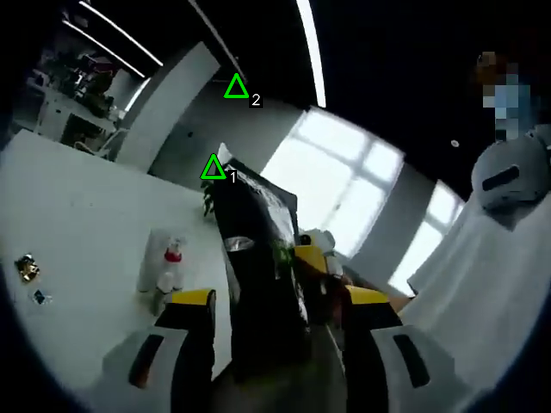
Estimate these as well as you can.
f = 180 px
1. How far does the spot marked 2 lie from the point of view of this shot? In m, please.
3.09 metres.
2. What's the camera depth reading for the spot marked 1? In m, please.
2.94 metres.
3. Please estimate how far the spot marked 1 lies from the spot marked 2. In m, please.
1.82 metres.
